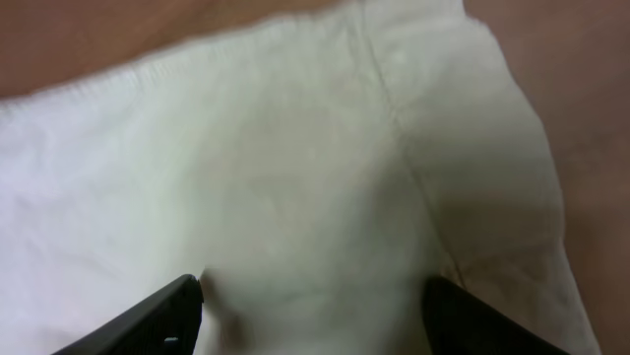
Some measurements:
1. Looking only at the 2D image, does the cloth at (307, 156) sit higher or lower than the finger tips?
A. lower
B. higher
B.
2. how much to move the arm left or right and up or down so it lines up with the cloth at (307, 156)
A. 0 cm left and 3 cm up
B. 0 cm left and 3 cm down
A.
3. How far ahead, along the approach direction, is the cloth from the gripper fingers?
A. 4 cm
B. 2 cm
A.
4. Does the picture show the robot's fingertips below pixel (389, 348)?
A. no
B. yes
A.
